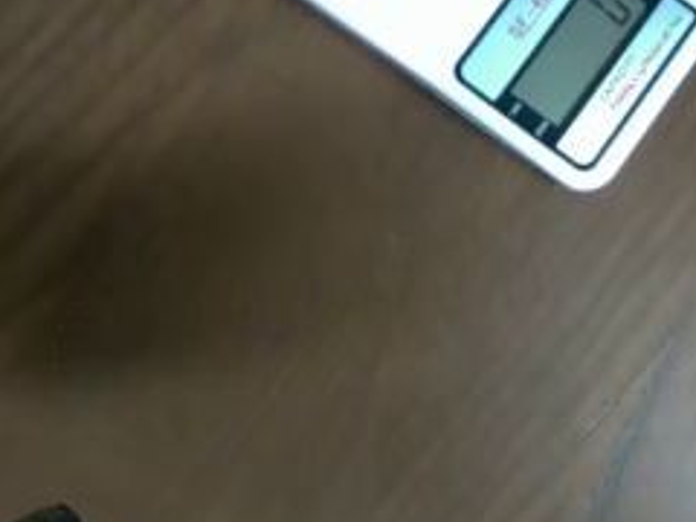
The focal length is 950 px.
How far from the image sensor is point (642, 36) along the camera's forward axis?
11.67 inches

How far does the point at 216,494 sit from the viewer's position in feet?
1.063

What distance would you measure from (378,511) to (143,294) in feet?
0.349

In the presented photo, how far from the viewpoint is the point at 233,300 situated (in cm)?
33.0

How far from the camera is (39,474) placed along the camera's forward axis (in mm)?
336

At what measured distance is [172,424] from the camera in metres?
0.329

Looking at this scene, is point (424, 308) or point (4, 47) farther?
point (4, 47)

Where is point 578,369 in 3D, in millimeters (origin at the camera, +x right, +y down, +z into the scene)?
(76, 36, 305)

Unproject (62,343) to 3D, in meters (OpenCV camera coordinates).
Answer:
(-0.091, 0.027, 0.339)

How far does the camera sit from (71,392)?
33.7 cm

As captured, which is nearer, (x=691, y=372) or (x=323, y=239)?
(x=691, y=372)

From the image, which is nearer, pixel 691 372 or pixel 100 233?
pixel 691 372

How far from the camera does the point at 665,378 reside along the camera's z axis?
299 millimetres

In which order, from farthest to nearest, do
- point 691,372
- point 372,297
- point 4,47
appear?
point 4,47 → point 372,297 → point 691,372

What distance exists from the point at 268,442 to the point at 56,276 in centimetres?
9.0

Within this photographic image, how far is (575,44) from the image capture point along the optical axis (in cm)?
29.9

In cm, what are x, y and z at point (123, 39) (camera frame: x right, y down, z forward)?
(-7.4, -7.7, 34.8)

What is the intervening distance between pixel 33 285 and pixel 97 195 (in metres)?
0.036

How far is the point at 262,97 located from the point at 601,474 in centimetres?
17.1

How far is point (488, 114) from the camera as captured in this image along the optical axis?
0.301 m

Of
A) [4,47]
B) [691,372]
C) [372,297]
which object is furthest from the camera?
[4,47]

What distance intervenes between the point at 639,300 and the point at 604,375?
0.091 feet

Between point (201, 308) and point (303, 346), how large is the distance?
0.036 m
